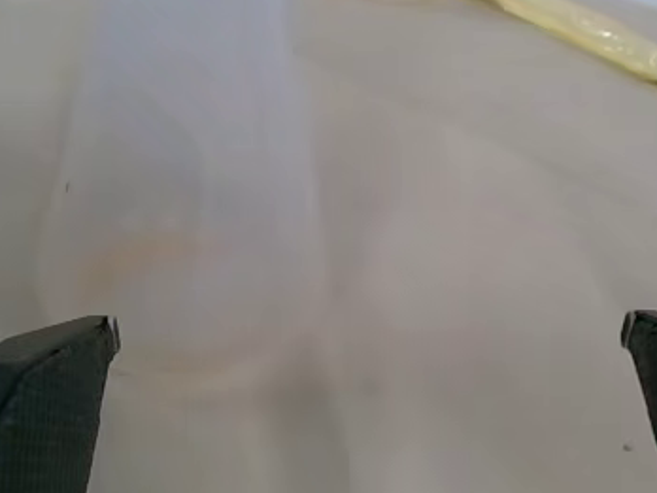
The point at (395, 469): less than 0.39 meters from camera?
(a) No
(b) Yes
b
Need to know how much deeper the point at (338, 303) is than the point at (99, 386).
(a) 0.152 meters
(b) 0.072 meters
a
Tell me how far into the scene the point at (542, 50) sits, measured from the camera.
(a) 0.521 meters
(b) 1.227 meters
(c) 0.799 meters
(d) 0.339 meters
a
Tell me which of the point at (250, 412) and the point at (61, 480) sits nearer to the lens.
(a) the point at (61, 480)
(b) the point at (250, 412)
a
